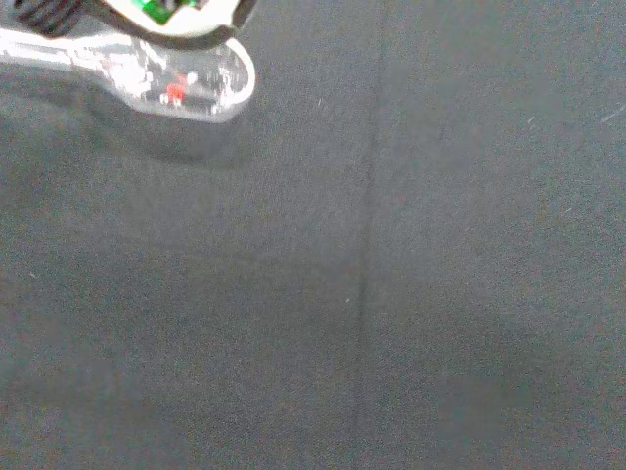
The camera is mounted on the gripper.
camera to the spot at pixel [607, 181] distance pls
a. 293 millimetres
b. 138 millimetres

a

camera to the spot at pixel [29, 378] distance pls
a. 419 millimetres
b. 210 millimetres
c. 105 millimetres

b

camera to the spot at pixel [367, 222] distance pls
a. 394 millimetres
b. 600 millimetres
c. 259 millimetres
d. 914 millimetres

c

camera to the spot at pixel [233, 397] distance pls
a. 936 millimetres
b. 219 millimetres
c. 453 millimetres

b

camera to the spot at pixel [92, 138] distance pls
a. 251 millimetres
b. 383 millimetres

a

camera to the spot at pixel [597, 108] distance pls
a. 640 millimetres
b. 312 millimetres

b

